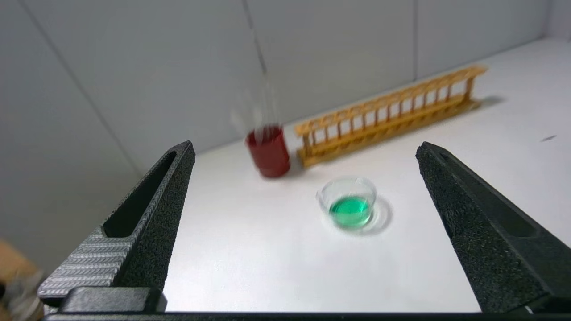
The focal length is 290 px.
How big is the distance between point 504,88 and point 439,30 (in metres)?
0.220

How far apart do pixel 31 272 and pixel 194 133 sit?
1029 mm

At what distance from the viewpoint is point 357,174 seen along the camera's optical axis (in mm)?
532

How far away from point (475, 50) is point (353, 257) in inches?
28.59

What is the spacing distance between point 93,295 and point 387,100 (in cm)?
57.6

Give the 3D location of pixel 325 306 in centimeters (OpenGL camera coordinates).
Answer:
(5.3, -18.4, -35.5)

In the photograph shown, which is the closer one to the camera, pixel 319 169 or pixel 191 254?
pixel 191 254

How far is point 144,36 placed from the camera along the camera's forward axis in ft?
1.990

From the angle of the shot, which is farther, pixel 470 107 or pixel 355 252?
pixel 470 107

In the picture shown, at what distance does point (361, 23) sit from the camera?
2.250 ft

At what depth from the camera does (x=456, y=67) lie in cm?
78.8

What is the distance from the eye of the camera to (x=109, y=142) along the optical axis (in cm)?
71.5

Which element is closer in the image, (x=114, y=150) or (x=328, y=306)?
(x=328, y=306)

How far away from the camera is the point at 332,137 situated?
2.042 feet

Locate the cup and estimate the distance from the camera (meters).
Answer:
[267,150], 0.556 meters

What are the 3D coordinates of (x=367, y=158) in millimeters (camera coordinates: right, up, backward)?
(166, 1, -563)

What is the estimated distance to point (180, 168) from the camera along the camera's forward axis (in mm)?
107

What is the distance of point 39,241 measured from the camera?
82.7 centimetres
